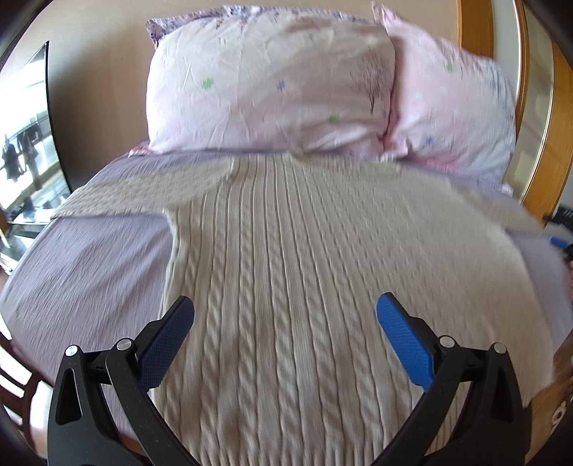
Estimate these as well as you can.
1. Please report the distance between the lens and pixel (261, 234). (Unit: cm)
approximately 22.9 cm
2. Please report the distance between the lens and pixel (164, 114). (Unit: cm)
approximately 35.8 cm
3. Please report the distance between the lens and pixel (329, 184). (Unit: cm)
approximately 31.5 cm
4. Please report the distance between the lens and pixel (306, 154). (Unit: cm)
approximately 39.5 cm
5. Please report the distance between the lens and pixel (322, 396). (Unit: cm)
approximately 11.5 cm
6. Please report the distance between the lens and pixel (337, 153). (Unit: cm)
approximately 41.1 cm
